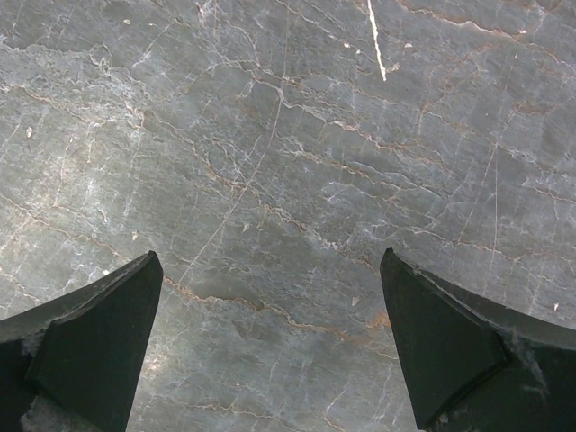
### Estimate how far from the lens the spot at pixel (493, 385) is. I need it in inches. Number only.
2.9

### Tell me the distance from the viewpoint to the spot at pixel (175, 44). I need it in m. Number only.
0.198

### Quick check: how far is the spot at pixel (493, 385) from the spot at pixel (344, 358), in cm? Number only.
15.0

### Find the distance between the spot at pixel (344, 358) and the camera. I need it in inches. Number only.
8.5

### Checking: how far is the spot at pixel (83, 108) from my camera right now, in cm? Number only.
19.3

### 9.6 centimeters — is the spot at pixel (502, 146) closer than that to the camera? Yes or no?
no

